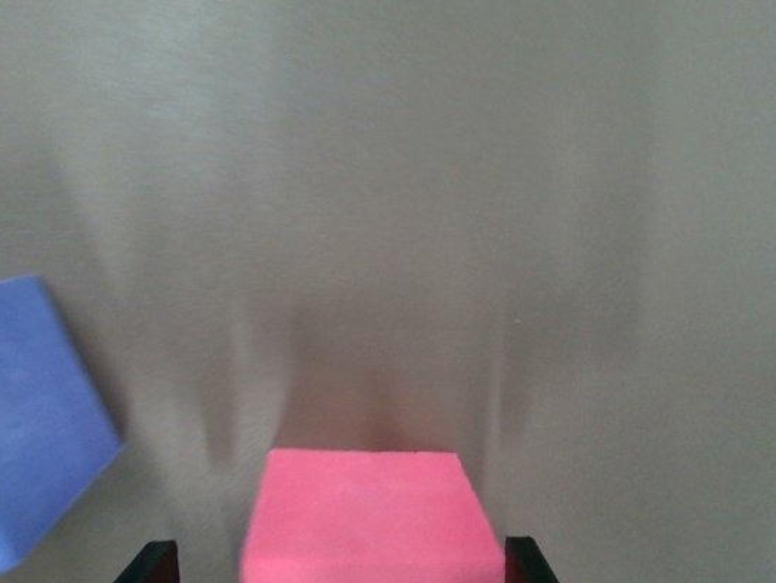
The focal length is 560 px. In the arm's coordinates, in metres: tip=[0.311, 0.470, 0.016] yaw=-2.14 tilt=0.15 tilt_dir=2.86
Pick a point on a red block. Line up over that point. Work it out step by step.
Red block: at (368, 573)
Where the gripper would land: (342, 547)
Offset right in the image ≈ 0.007 m
Offset up in the image ≈ 0.019 m (measured parallel to the ground, though from here the point appears below the landing spot)
Image right, in the arm's axes = (cos(yaw), sin(yaw)) = (cos(-2.14), sin(-2.14)) = (-0.539, -0.842)
Image up, in the arm's axes = (-sin(yaw), cos(yaw)) = (0.842, -0.539)
Move = offset right × image right + offset up × image up = 0.007 × (-0.539, -0.842) + 0.019 × (0.842, -0.539) = (0.012, -0.016) m
Target = tip + move = (0.311, 0.470) + (0.012, -0.016) = (0.323, 0.454) m
Length of the move = √(0.012² + (-0.016)²) = 0.02000 m
Already lined up (within 0.02 m)? 0.02000 ≥ 0.02, so no
